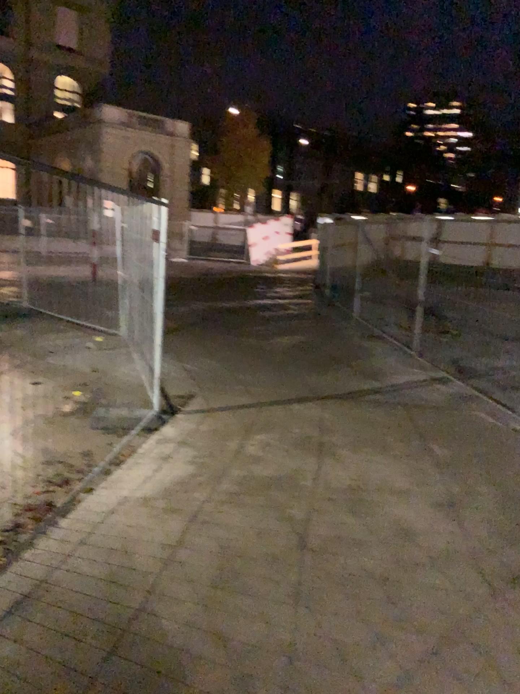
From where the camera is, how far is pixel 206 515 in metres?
3.05

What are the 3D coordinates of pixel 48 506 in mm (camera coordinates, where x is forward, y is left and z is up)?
(3084, 1123, -894)

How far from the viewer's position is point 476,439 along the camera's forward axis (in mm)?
4816

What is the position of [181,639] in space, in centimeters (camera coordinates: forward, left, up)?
(205, 27, -106)

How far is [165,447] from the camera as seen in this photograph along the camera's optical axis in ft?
13.4

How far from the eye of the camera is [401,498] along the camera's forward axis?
3.46 meters

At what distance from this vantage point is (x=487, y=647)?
2.15 meters

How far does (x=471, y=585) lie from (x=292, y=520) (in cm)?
92

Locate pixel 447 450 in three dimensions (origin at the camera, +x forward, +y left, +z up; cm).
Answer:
(447, -145, -85)

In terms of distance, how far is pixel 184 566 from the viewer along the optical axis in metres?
2.52

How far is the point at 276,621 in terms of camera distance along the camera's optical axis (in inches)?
87.0

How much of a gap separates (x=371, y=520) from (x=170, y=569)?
1181 mm

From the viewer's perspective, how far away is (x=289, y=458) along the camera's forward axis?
4051 millimetres

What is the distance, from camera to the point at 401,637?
7.14ft

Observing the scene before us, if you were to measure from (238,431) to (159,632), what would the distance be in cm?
256

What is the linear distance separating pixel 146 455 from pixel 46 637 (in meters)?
1.92
